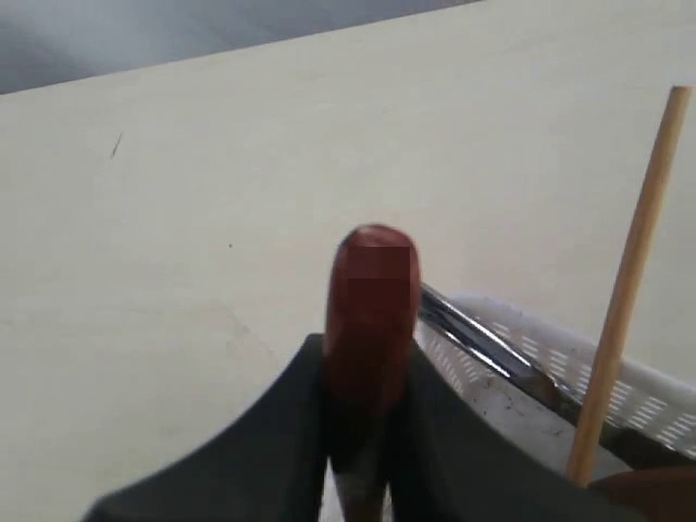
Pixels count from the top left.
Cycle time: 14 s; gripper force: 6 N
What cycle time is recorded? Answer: The recorded cycle time is 14 s.
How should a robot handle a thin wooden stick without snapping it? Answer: Grip it gently, without bending
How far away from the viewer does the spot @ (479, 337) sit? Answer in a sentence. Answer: The camera is 17.7 centimetres from the spot @ (479, 337).
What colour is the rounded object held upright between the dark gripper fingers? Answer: It is dark red.
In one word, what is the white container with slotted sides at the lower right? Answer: Basket
